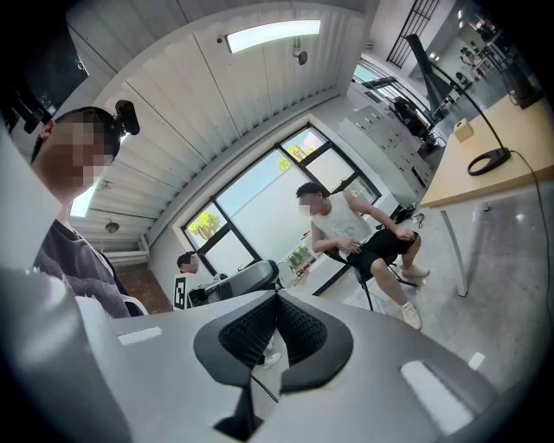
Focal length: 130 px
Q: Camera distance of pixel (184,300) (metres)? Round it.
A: Approx. 0.15 metres
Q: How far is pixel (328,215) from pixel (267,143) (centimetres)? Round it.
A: Approx. 195 centimetres
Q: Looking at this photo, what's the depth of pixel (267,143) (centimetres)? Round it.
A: Approx. 219 centimetres
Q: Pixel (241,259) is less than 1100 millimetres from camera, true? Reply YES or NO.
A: NO
